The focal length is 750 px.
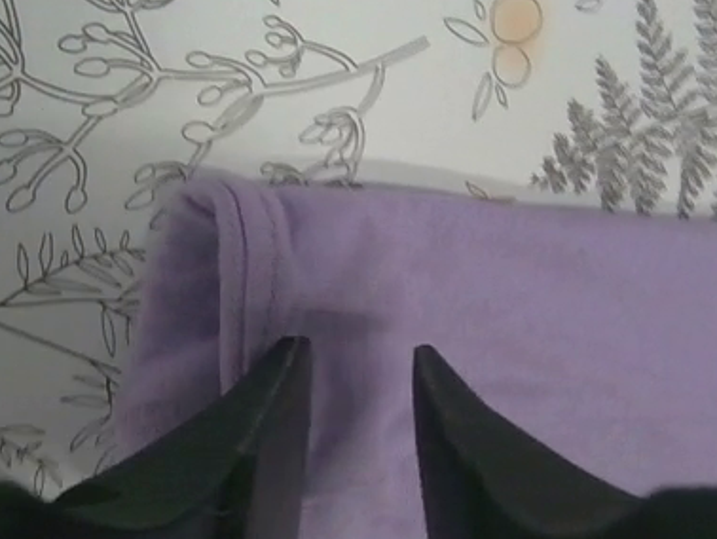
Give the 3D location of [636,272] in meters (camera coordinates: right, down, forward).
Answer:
(0.069, 0.001, 0.183)

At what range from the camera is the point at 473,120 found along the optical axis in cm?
16.3

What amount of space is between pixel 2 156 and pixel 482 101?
0.097 meters

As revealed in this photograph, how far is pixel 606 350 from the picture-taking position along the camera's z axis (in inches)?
7.24

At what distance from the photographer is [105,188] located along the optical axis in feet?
0.453

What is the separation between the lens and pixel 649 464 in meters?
0.199

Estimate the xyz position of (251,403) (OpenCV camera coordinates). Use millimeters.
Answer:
(-15, 19, 107)

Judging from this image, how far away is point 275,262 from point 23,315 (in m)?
0.048

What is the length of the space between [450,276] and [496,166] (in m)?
0.027

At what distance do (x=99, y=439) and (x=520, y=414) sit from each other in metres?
0.096

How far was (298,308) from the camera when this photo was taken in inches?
5.92

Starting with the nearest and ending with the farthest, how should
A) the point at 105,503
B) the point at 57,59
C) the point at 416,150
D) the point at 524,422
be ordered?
the point at 105,503
the point at 57,59
the point at 416,150
the point at 524,422

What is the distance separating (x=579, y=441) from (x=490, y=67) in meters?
0.095

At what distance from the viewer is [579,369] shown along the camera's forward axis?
0.182 metres

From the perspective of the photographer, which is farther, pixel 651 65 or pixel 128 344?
pixel 651 65

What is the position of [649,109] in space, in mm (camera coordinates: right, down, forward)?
(71, -39, 181)

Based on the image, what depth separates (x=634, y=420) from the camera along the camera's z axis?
0.633ft

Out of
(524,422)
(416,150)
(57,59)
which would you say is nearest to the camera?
(57,59)

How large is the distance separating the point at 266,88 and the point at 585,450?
120 mm

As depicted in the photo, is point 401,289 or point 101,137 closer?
point 101,137

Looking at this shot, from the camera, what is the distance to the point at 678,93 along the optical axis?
18.3 cm

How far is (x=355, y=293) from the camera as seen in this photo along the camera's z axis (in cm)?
15.6

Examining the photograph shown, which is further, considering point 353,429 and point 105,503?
point 353,429
